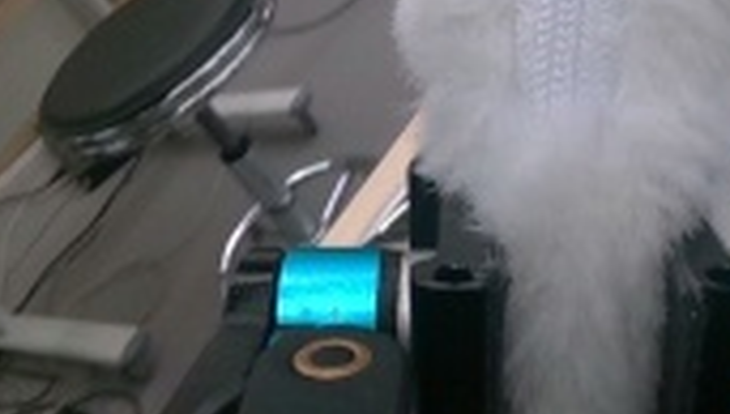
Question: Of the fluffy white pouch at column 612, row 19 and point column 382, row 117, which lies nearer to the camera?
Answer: The fluffy white pouch at column 612, row 19 is nearer the lens.

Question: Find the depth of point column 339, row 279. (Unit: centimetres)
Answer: I'd estimate 9.6 centimetres.

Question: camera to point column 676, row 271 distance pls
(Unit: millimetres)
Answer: Roughly 87 millimetres.

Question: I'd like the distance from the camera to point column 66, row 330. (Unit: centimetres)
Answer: Point column 66, row 330 sits about 169.6 centimetres away.

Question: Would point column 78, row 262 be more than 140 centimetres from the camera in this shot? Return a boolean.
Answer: True

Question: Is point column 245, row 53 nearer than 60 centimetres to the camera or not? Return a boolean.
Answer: False

